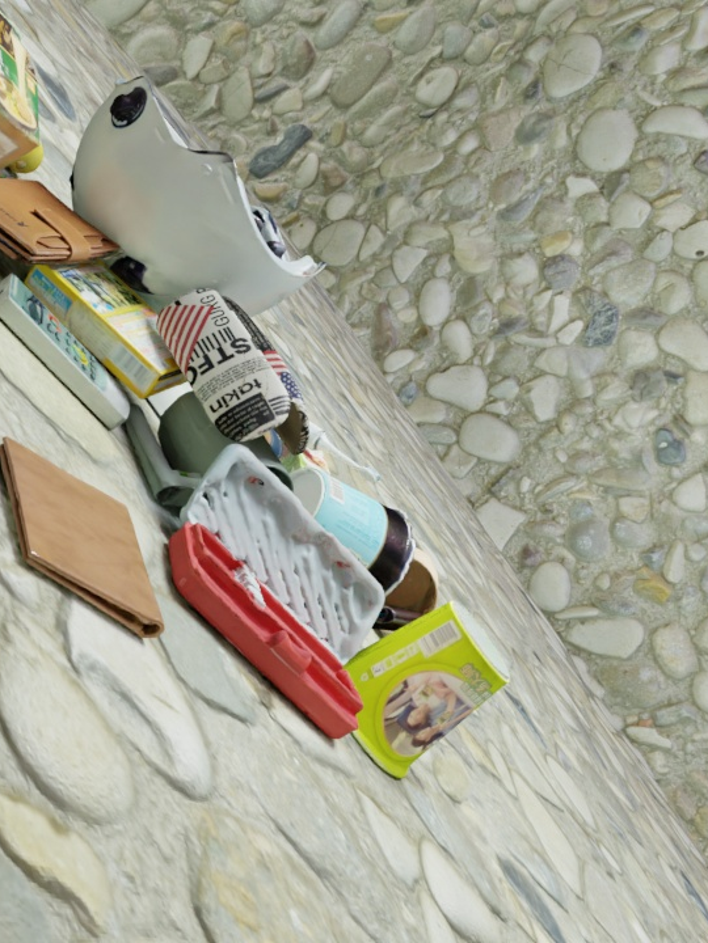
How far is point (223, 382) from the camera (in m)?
0.925
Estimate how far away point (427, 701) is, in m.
0.933
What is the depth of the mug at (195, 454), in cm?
96.4
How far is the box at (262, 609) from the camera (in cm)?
90.1
